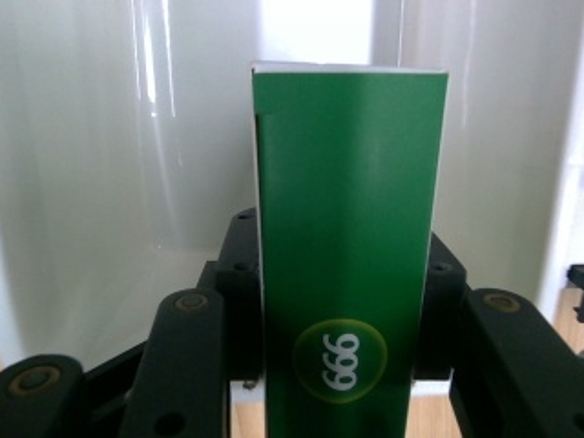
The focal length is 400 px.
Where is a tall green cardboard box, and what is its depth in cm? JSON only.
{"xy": [349, 119], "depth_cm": 6.2}
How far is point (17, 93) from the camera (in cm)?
12.5
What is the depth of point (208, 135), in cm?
22.6
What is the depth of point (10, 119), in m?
0.119
